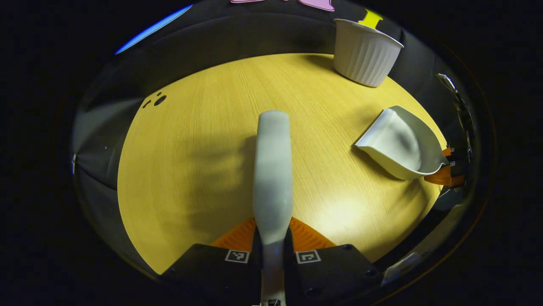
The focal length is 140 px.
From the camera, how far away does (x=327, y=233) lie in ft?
0.495

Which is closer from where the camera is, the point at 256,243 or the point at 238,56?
the point at 256,243

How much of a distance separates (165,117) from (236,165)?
25.0 cm

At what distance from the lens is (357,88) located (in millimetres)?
267

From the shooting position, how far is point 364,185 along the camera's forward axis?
0.175m

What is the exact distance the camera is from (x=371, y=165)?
0.187m

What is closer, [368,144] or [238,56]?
[368,144]

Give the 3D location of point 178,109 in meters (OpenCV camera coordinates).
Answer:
(-0.224, -0.127, 0.253)

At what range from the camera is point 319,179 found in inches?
7.23

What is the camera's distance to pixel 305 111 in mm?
231

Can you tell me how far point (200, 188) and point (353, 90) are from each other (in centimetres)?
40.5

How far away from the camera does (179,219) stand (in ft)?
0.523

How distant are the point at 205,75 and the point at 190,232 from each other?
0.451 metres

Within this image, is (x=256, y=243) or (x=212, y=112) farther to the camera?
(x=212, y=112)

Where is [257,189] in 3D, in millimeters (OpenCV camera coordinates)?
(-13, 33, 115)

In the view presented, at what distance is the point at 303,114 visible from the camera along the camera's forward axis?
0.229 meters

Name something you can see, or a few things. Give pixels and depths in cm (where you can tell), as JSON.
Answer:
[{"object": "small broom", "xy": [273, 170], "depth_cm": 11.9}, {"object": "yellow wooden desktop", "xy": [191, 161], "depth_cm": 19.9}, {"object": "bin", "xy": [365, 51]}, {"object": "dustpan", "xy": [398, 142]}]

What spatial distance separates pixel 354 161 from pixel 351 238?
0.141m
